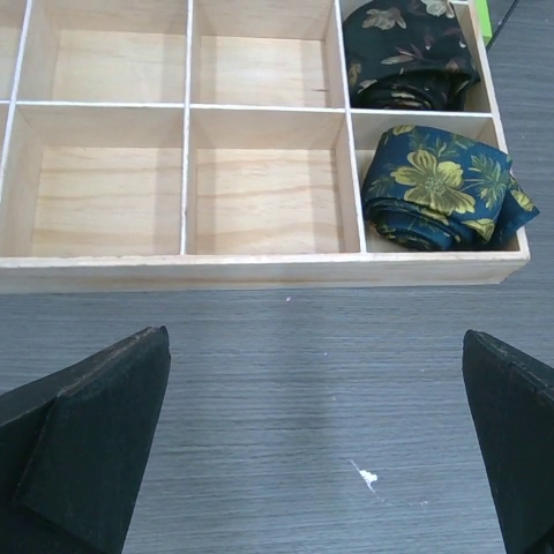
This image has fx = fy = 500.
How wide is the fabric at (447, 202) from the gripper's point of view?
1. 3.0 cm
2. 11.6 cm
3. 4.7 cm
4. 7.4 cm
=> 4
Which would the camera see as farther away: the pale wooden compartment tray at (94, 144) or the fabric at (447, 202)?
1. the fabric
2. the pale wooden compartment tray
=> 2
